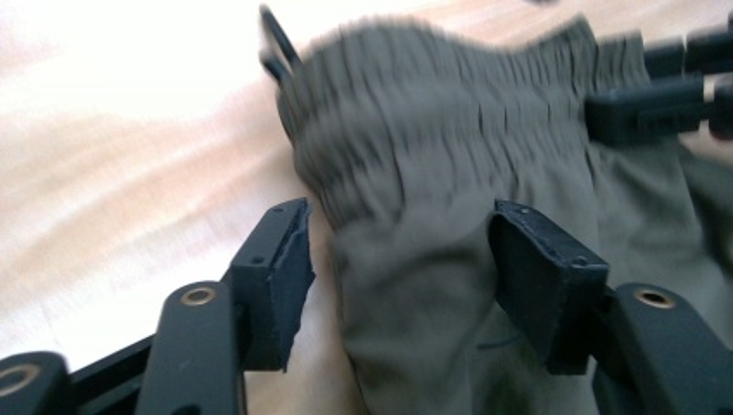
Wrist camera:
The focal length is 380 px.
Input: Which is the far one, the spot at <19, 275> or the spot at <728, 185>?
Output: the spot at <728, 185>
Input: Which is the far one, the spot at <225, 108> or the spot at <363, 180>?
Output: the spot at <225, 108>
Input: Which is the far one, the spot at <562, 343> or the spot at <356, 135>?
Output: the spot at <356, 135>
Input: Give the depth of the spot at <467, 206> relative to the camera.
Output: about 107 mm
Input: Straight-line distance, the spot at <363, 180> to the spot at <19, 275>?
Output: about 104 mm
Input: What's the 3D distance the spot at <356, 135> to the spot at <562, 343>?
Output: about 72 mm
